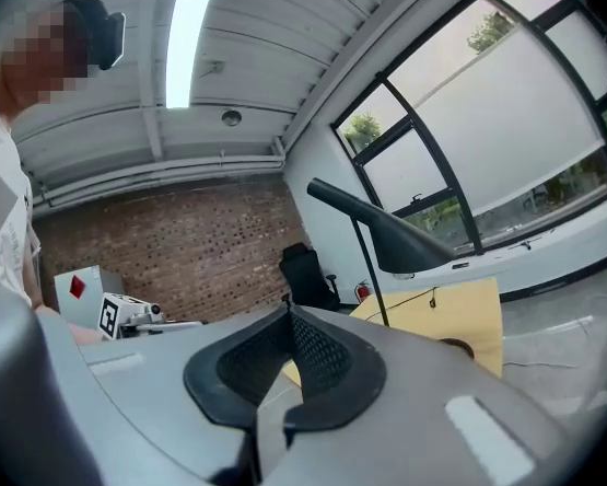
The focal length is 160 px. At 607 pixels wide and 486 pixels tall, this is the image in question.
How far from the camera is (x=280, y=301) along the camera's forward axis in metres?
2.214

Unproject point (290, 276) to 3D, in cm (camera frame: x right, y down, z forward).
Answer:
(-16.6, 43.2, 211.1)

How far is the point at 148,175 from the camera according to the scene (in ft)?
4.357

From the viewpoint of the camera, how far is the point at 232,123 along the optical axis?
1262 millimetres

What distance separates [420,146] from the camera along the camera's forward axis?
4.461ft

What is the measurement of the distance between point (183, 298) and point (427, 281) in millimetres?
2610

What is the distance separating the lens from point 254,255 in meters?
2.167

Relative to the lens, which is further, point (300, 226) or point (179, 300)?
point (300, 226)

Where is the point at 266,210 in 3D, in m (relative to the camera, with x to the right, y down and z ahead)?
(-0.563, -0.488, 2.416)

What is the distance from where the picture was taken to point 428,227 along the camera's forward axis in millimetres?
1638

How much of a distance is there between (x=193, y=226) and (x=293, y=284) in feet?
4.872

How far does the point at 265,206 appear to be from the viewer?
242.5 cm

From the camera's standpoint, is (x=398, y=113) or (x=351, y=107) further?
(x=351, y=107)

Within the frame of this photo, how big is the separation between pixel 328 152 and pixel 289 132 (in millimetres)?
756

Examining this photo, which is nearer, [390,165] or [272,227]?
[390,165]

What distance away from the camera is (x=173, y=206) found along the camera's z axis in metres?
1.696

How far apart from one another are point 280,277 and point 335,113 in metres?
2.385
